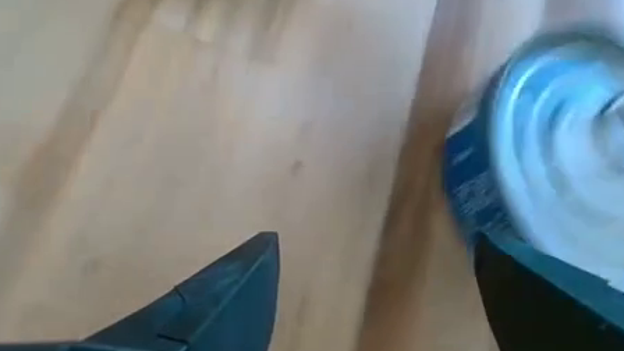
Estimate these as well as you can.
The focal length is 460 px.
Q: Follow the gripper's pointing line: does it get within 3cm of the can located at (598,178)? Reply YES or NO.
A: NO.
Q: By how much should the gripper move forward to bring its tips level with the can located at (598,178)?
A: ~2.3cm.
